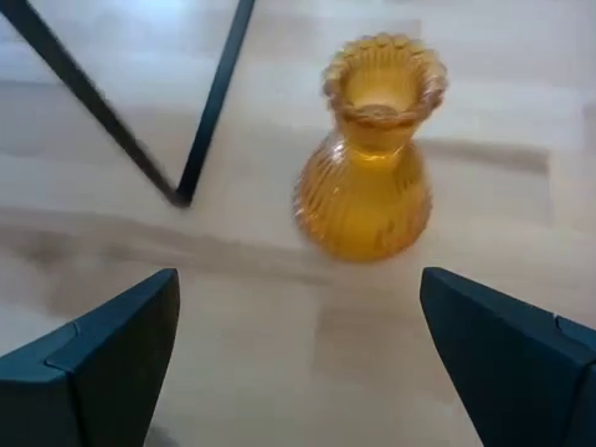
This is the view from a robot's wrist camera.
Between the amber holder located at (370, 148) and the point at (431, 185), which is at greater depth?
the point at (431, 185)
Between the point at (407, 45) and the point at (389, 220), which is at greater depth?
the point at (389, 220)
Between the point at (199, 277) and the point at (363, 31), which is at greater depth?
the point at (363, 31)
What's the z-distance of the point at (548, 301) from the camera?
about 19.1 centimetres
